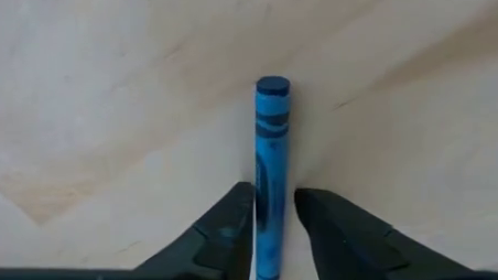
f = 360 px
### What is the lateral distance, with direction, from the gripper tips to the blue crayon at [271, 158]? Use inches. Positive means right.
-0.2

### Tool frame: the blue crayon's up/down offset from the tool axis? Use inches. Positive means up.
+0.8

